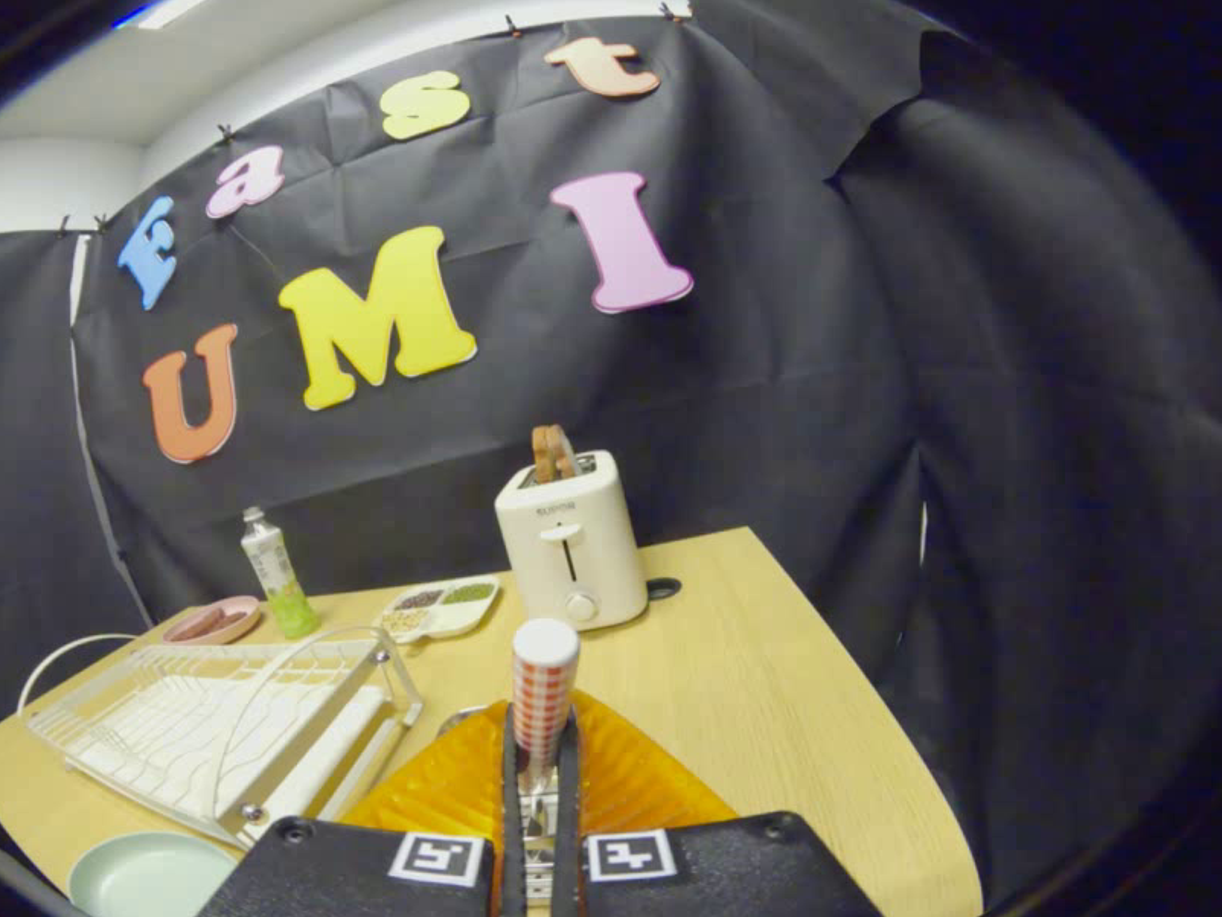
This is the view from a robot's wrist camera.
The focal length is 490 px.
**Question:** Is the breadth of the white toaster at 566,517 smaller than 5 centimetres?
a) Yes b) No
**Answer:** b

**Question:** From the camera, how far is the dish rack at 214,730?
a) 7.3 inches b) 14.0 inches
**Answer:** b

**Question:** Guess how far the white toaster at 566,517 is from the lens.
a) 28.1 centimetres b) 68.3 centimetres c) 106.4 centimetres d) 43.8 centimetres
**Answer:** d

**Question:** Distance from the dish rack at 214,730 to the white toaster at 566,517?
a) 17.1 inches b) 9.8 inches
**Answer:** a

